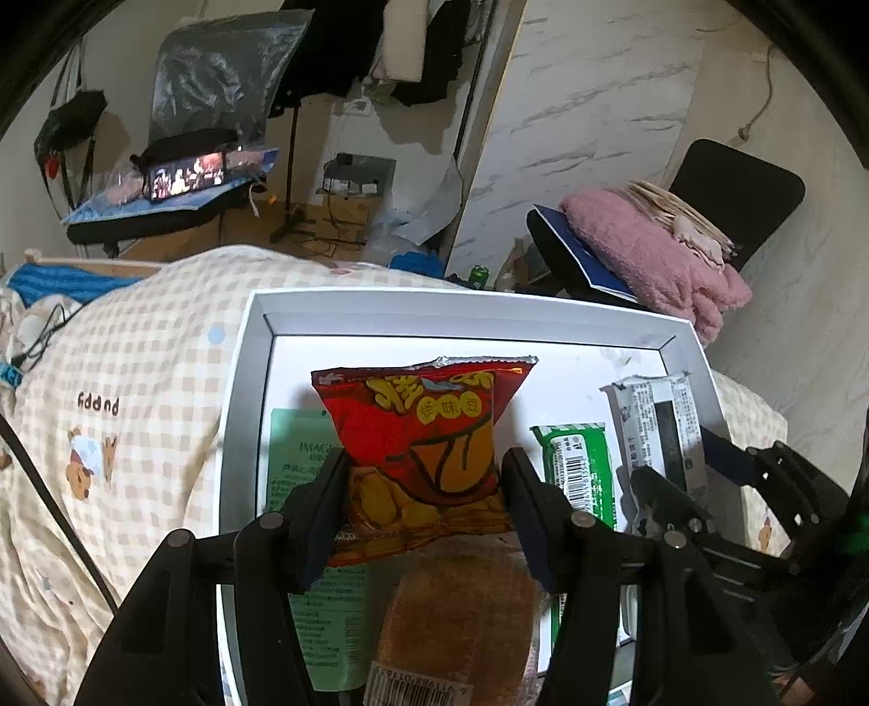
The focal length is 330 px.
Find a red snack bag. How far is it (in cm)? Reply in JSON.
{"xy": [414, 430], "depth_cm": 10.2}
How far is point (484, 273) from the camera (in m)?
1.116
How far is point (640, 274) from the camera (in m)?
0.469
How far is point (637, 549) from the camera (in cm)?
6.4
